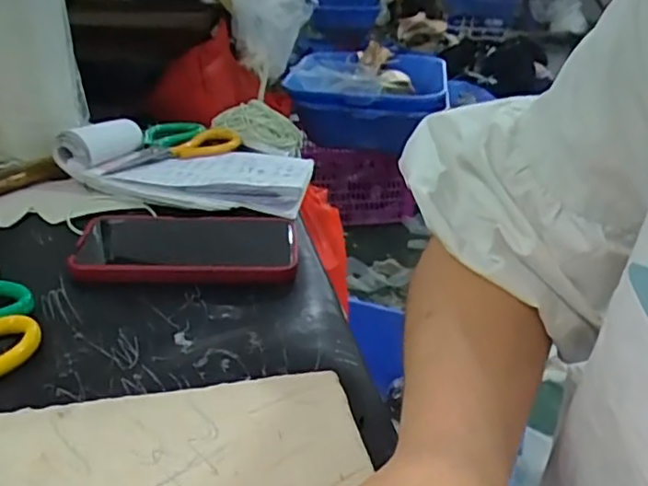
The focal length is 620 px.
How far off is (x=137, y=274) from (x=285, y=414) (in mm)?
189

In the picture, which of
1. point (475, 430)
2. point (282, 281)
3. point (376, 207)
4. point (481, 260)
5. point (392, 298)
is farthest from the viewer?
point (376, 207)

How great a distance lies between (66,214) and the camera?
536 millimetres

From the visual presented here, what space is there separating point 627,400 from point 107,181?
465 millimetres

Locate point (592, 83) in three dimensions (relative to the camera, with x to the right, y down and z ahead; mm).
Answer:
(115, -69, 265)

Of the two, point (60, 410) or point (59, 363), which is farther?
point (59, 363)

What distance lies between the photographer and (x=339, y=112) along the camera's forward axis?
1995 millimetres

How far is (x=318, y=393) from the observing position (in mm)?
324

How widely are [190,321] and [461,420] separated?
25.3cm

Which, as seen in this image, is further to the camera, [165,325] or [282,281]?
[282,281]

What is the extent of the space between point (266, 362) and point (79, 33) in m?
1.595

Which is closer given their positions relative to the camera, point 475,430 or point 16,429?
point 475,430

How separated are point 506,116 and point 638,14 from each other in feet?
0.269

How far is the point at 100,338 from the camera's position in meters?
0.395

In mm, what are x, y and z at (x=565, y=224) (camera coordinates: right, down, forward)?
(108, -8, 275)

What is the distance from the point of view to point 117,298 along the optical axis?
433 mm

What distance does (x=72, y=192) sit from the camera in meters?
0.560

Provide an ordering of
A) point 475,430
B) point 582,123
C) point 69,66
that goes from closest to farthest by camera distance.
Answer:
point 475,430, point 582,123, point 69,66

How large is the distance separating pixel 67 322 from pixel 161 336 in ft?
0.211

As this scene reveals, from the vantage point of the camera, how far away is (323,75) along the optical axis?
208.9 cm

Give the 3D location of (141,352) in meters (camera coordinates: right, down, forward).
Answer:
(-0.114, 0.068, 0.387)

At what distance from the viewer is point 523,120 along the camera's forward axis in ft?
1.001

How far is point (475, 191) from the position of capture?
0.331 meters
